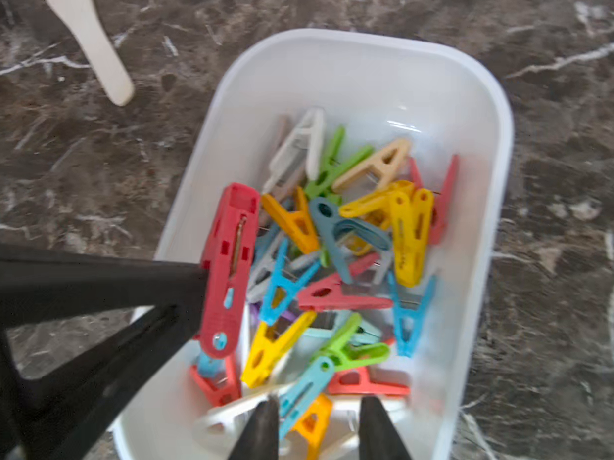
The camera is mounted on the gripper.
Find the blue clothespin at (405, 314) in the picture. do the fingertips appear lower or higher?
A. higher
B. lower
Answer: B
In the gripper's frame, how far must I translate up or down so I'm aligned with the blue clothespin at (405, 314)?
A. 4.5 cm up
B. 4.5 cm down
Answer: B
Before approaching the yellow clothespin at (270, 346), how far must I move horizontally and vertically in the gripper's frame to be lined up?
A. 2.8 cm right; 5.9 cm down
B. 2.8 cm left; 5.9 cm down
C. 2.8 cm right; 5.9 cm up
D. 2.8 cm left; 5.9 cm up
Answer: B
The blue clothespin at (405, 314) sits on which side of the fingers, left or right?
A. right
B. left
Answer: A
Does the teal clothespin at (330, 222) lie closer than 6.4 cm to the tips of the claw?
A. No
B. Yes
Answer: A
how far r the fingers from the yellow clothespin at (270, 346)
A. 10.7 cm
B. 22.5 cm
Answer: A
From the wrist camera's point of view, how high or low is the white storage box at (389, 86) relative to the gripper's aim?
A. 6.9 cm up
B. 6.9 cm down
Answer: A
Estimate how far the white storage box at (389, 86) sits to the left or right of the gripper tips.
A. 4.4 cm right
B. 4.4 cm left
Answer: A
